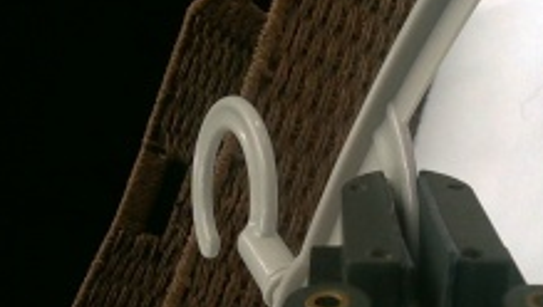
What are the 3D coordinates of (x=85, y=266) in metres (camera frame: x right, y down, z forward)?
(-0.378, 0.235, 1.163)

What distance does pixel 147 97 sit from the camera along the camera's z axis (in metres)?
1.225

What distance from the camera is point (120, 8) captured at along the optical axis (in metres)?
1.206

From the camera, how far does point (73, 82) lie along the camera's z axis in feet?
3.810

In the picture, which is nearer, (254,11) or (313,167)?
(313,167)

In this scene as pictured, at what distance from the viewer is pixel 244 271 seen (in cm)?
31.3

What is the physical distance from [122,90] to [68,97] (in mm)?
106

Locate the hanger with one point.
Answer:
[417, 35]

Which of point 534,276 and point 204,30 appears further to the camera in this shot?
point 204,30

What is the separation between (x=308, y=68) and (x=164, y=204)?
27.4 centimetres

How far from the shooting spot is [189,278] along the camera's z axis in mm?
300

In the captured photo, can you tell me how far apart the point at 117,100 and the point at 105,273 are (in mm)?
721

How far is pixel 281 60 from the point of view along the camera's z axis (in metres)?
0.322

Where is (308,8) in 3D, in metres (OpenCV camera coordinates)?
(0.023, -0.086, 0.329)

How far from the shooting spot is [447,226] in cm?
8.2

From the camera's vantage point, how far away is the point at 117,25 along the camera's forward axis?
3.938ft

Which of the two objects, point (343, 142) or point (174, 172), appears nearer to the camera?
point (343, 142)

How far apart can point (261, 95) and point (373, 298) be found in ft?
0.815

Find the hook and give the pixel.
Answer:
(264, 181)
